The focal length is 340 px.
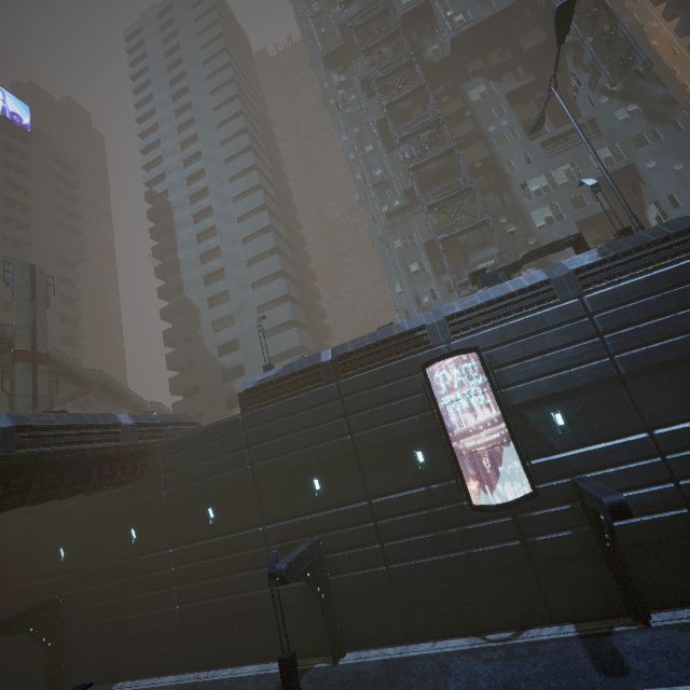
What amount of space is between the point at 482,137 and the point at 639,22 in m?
50.6

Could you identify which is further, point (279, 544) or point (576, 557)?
point (279, 544)

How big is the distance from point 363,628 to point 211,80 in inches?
2429

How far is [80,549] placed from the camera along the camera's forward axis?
2184 centimetres

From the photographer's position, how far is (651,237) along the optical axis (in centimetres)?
1523

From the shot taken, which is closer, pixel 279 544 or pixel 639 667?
pixel 639 667

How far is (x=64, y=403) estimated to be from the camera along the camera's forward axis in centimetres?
3303

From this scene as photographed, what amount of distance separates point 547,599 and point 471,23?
44.9 meters

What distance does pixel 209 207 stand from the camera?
142 feet

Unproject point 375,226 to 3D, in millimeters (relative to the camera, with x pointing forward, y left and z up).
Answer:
(38500, -3429, 13174)

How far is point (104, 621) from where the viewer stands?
2005 cm

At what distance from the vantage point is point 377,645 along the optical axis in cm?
1541

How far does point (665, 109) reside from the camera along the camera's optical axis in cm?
2852

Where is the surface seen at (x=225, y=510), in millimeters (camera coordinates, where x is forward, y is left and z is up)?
(19062, 6583, -9144)

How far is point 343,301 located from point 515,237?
43136mm

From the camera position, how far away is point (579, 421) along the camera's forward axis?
14547 millimetres

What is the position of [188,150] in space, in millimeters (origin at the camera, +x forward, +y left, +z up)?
(46312, 21058, 26123)

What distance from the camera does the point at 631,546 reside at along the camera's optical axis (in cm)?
1325

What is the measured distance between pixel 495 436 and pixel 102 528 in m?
23.9

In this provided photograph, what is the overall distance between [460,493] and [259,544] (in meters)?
10.6

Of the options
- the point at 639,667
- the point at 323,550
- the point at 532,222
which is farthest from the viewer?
the point at 532,222

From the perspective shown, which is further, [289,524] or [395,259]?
[395,259]

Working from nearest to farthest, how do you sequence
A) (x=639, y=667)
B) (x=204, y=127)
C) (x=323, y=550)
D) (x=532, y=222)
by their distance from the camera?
(x=639, y=667), (x=323, y=550), (x=532, y=222), (x=204, y=127)
